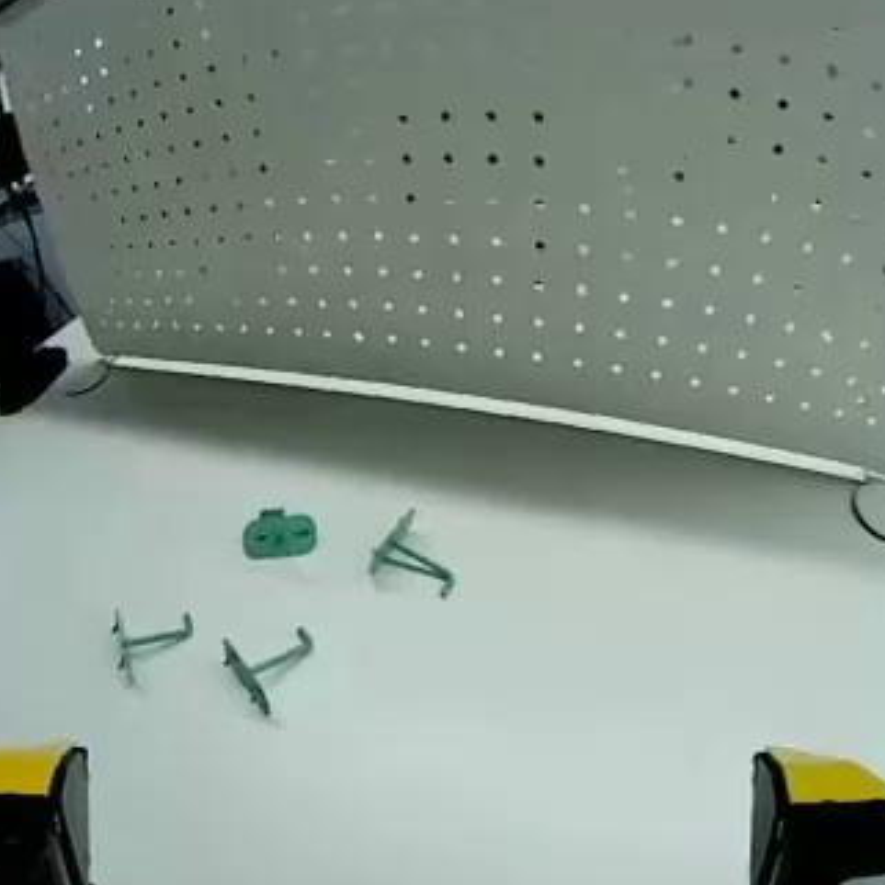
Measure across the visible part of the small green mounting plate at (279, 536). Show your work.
True size ≈ 4.3 cm
Opposite edges: (243, 533), (315, 533)
Apparent size = 315 - 243 = 72 px
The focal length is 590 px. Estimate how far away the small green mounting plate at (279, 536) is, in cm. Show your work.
Depth = focal length · true size / apparent size = 590 · 4.3 / 72 = 35.2 cm
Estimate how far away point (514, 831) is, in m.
0.208
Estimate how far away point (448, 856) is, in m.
0.204
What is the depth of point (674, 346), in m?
0.320
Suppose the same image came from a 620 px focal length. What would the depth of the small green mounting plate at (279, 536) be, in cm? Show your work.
Depth = focal length · true size / apparent size = 620 · 4.3 / 72 = 37.0 cm
